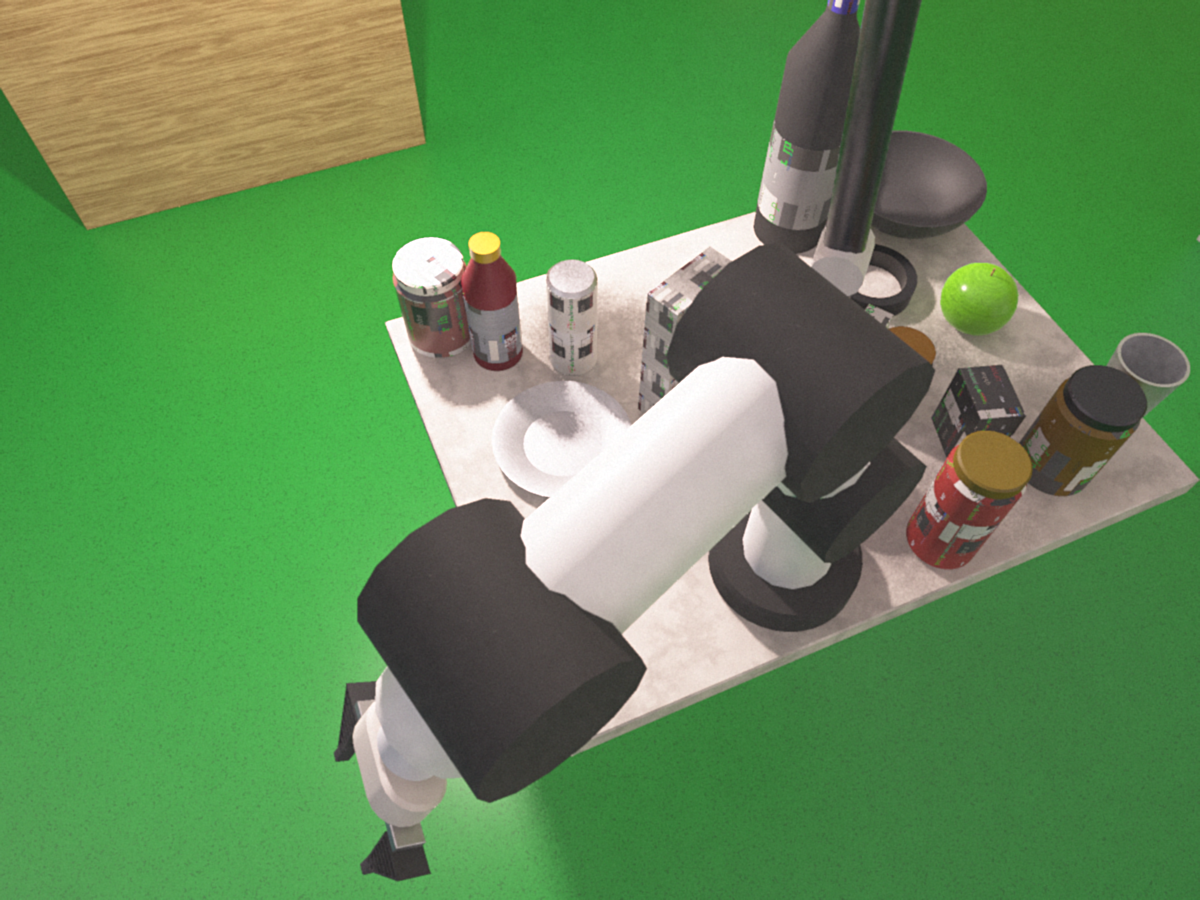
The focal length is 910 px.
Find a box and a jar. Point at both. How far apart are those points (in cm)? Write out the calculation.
Box: at (977, 405), depth ≈ 89.1 cm
Jar: at (432, 297), depth ≈ 94.5 cm
Difference in the image plane ≈ 55.6 cm
Depth difference = 94.5 − 89.1 = 5.4 cm
Distance = √(difference in the image plane² + depth difference²) = √(55.6² + 5.4²) = 55.9 cm
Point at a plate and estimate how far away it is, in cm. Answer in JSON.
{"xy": [555, 433], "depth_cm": 96.9}
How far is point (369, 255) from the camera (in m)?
2.175
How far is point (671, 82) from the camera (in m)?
2.560
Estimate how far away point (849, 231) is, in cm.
87.4
